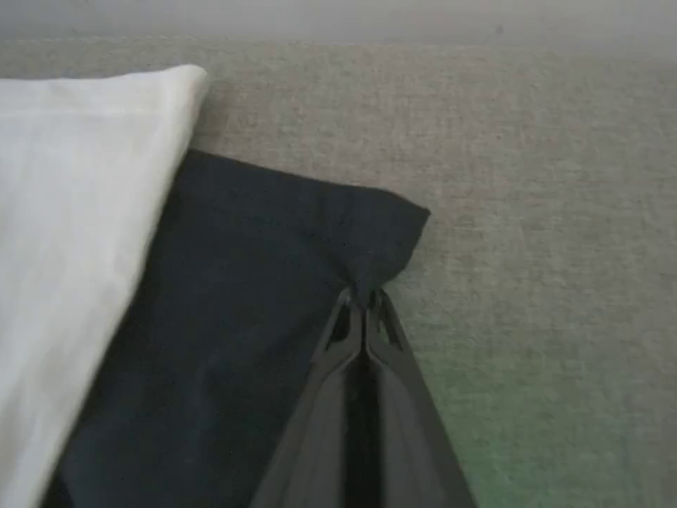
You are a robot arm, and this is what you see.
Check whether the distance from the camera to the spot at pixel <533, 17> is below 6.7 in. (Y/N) N.
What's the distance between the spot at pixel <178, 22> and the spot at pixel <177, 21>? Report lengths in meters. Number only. 0.001
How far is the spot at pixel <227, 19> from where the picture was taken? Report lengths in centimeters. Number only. 24.5
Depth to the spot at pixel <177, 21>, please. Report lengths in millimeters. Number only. 250
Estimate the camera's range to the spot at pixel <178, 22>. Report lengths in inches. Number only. 9.9
